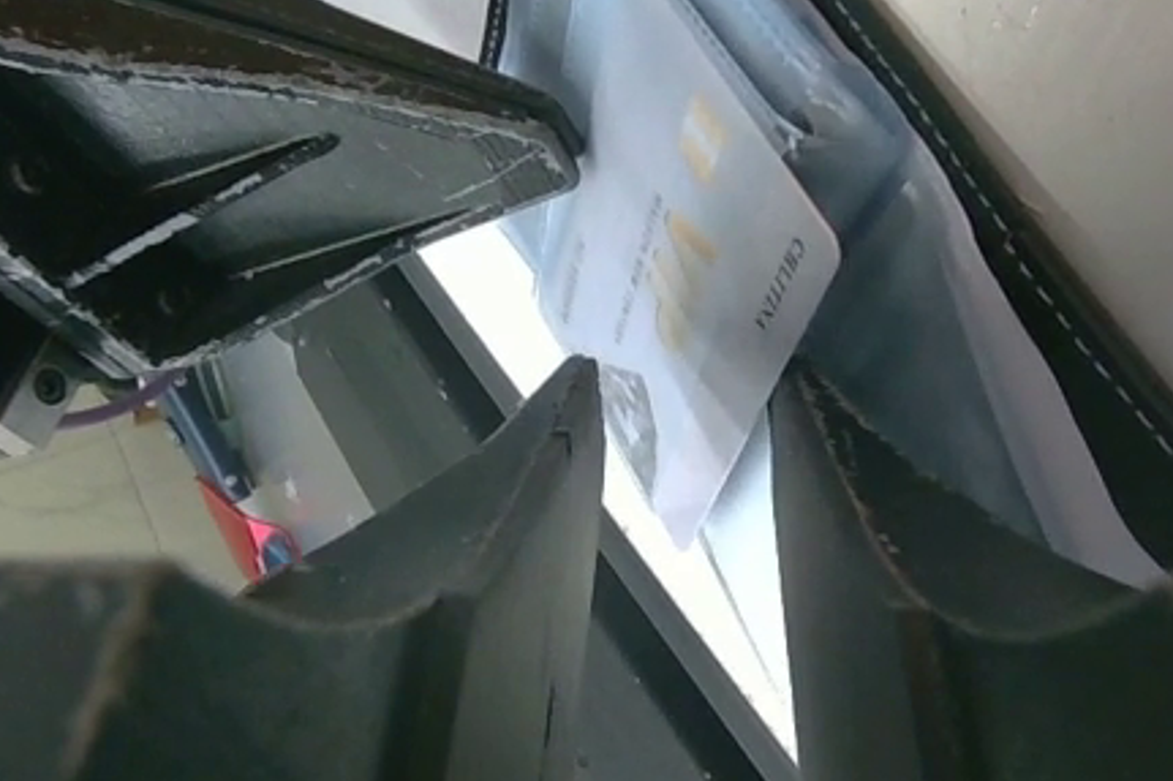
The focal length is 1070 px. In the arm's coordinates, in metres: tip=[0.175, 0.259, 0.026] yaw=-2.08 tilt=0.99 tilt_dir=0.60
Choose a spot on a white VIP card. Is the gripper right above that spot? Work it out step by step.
White VIP card: pixel (689, 262)
Spot straight below the gripper: (732, 356)
Error right in the image ≈ -0.011 m
Error up in the image ≈ 0.010 m
Image right, in the arm's axes = (cos(yaw), sin(yaw)) = (cos(-2.08), sin(-2.08)) = (-0.487, -0.873)
Image up, in the arm's axes = (-sin(yaw), cos(yaw)) = (0.873, -0.487)
Move = error right · image right + error up · image up = -0.011 · (-0.487, -0.873) + 0.010 · (0.873, -0.487) = (0.014, 0.005) m
New position = tip + move = (0.175, 0.259) + (0.014, 0.005) = (0.189, 0.264) m
Length of the move = √(0.014² + 0.005²) = 0.015 m
Lined up (within 0.02 m)? 0.015 < 0.02, so yes
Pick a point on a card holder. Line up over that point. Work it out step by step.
Card holder: pixel (1060, 371)
Spot straight below the gripper: (732, 356)
Error right in the image ≈ 0.048 m
Error up in the image ≈ 0.021 m
Image right, in the arm's axes = (cos(yaw), sin(yaw)) = (cos(-2.08), sin(-2.08)) = (-0.487, -0.873)
Image up, in the arm's axes = (-sin(yaw), cos(yaw)) = (0.873, -0.487)
Move = error right · image right + error up · image up = 0.048 · (-0.487, -0.873) + 0.021 · (0.873, -0.487) = (-0.005, -0.052) m
New position = tip + move = (0.175, 0.259) + (-0.005, -0.052) = (0.170, 0.207) m
Length of the move = √((-0.005)² + (-0.052)²) = 0.052 m
Lined up already (within 0.02 m)? 0.052 ≥ 0.02, so no
